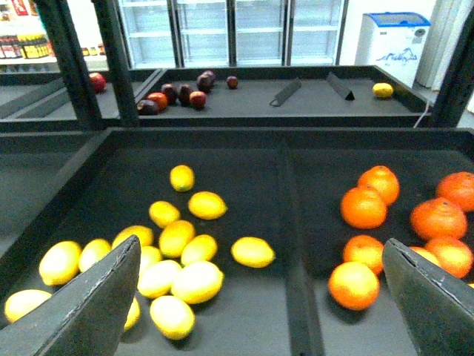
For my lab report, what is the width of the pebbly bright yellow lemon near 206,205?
approx. 88 millimeters

